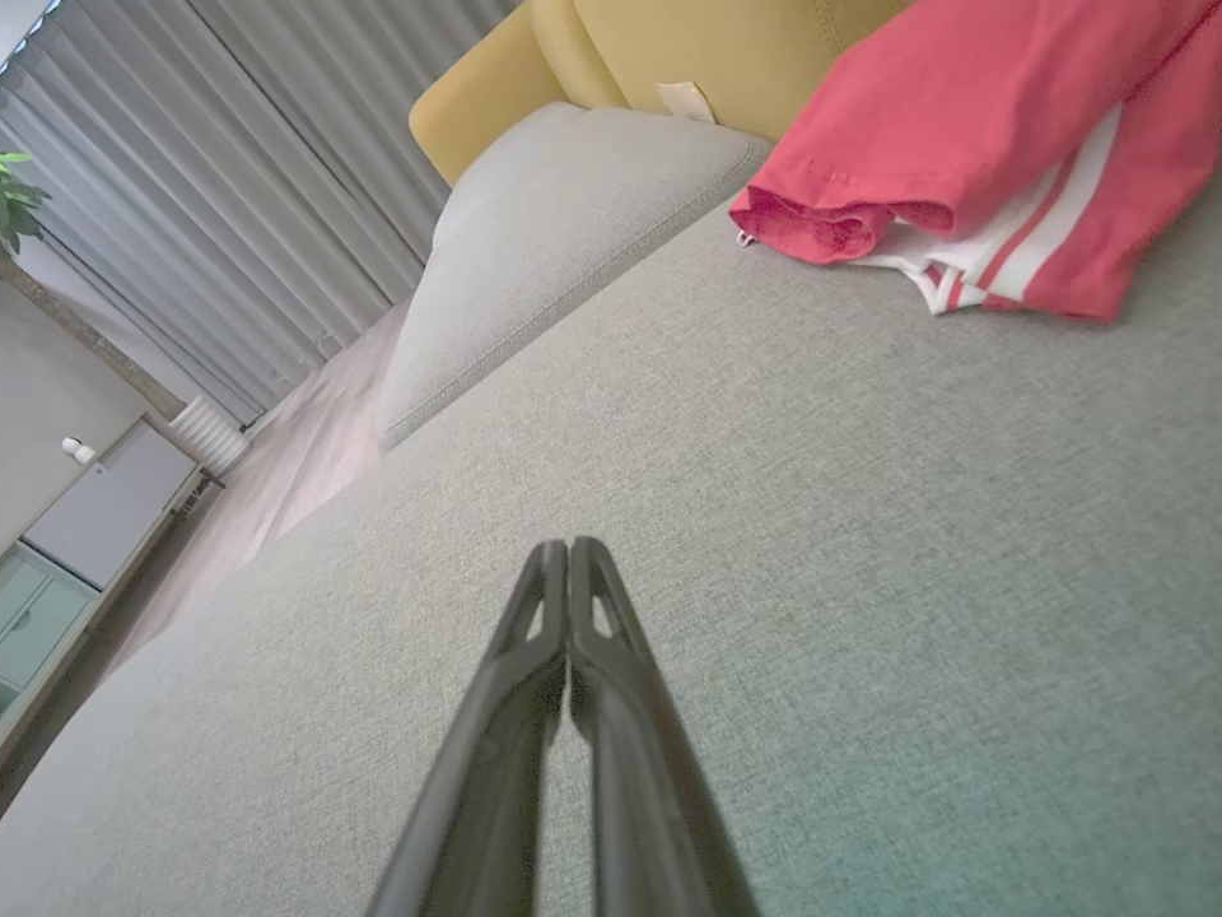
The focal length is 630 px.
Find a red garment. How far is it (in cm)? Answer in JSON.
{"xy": [1011, 125], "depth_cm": 18.1}
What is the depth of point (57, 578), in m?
2.146
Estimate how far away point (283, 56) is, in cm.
307.2
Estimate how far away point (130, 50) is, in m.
2.993
